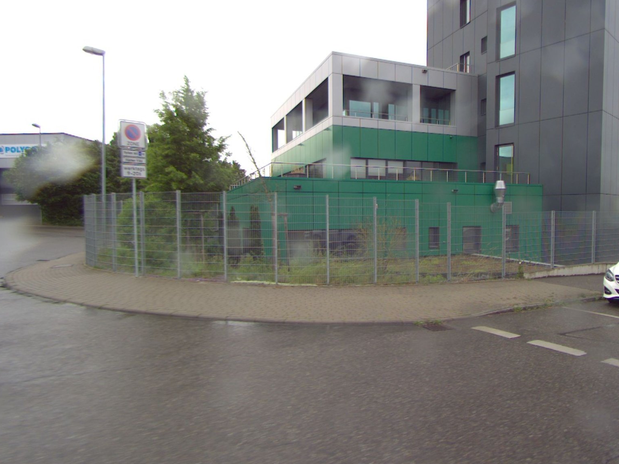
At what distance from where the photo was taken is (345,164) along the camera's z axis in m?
24.3

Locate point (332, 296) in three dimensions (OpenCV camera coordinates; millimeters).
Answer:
(491, 1294, 8287)

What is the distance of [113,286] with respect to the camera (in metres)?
9.30

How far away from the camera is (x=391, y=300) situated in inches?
315

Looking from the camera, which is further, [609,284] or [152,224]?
[152,224]

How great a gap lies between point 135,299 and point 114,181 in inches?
1276

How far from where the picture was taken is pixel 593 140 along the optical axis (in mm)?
20148

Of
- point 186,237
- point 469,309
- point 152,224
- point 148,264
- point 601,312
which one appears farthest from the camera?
point 152,224

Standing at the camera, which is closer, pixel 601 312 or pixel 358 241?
pixel 601 312

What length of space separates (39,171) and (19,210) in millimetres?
14163

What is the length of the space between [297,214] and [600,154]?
16.3 meters

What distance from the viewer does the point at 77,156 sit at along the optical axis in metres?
34.2

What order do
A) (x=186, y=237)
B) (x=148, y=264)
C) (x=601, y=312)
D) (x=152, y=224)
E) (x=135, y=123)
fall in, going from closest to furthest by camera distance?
(x=601, y=312) < (x=135, y=123) < (x=148, y=264) < (x=186, y=237) < (x=152, y=224)

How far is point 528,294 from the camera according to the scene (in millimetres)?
8781

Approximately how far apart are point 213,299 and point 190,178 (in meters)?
5.85

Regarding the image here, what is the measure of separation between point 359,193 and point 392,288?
9.87 m

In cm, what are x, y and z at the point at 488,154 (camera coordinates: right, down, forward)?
(1150, -480, 2475)

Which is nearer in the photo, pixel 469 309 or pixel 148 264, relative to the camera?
pixel 469 309

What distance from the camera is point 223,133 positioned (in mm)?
14214

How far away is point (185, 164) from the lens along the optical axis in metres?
13.1

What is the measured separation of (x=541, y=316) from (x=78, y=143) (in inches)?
1658

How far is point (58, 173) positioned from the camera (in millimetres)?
33564

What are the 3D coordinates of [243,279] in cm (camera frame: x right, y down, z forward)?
(-156, 109, 969)
